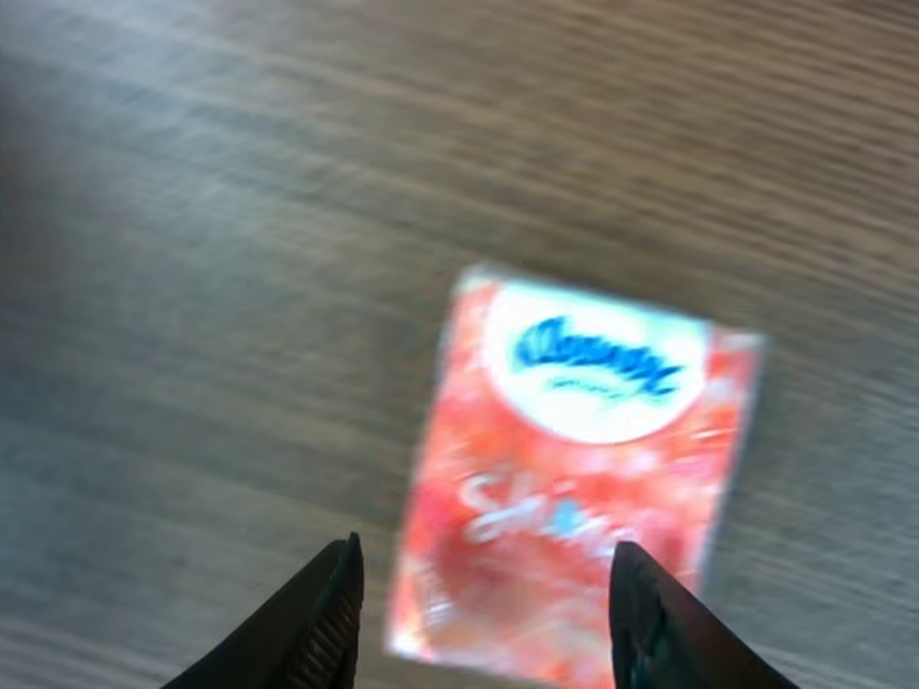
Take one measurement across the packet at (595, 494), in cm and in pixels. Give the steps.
Real size: about 5.5 cm
Opposite edges: (420, 456), (715, 521)
Size in the image = sqrt((715 - 420)^2 + (521 - 456)^2) = 302 px
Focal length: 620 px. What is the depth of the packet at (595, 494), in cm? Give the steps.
Distance from the camera = focal length * real size / size in the image = 620 * 5.5 / 302 = 11.3 cm
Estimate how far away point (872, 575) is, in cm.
13.7
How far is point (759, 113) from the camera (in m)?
0.13
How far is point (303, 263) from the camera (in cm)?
13.4
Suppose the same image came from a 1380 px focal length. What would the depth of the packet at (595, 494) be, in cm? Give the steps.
Distance from the camera = focal length * real size / size in the image = 1380 * 5.5 / 302 = 25.1 cm
